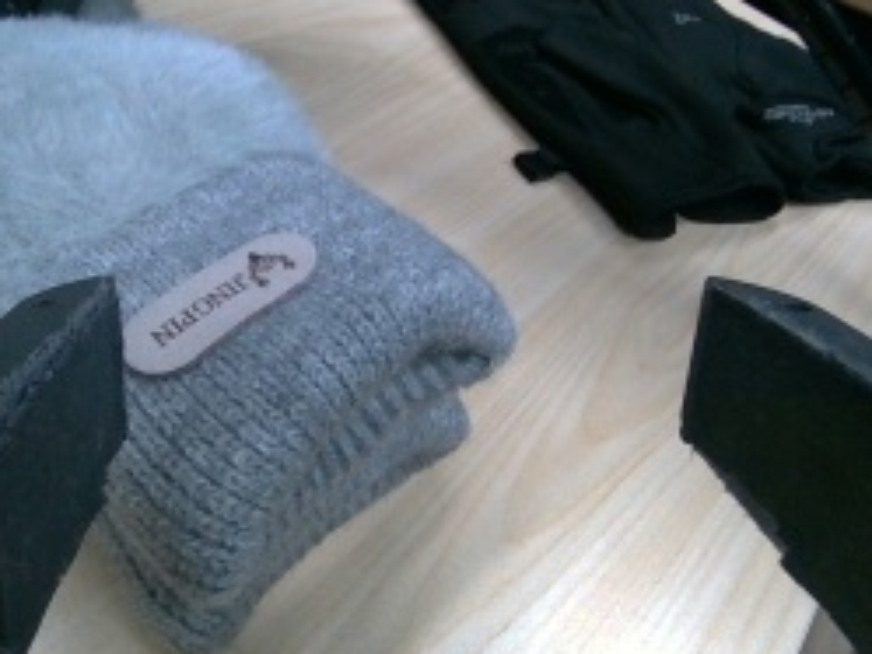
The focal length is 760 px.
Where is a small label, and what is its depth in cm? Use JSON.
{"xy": [211, 306], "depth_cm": 13.7}
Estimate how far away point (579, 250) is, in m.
0.266
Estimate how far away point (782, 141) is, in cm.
31.9
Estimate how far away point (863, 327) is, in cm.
27.4
